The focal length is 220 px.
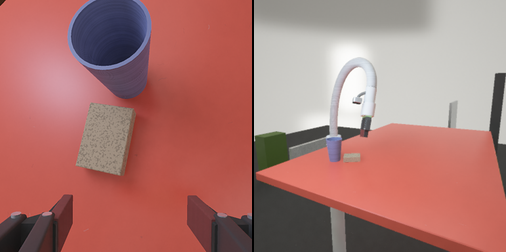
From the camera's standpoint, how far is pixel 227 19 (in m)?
0.252

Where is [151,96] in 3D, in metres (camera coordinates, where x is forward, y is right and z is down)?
(0.248, 0.029, -0.034)

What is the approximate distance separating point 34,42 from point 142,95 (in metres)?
0.168

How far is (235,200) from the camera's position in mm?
213

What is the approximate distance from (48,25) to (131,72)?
0.608 ft

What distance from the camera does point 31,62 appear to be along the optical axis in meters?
0.285

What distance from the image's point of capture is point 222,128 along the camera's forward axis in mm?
228

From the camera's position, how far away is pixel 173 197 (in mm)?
222

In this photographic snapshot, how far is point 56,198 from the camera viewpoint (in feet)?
0.793

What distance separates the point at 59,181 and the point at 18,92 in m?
0.128

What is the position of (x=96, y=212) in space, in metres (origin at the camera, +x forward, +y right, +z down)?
(0.231, -0.031, 0.092)

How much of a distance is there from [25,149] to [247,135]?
9.79 inches

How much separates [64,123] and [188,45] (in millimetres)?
172

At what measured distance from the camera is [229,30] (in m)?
0.249

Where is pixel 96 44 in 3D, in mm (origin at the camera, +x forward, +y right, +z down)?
(209, -28, -79)

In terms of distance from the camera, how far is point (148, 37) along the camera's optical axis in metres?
0.158

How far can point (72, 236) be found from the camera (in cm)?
23.0
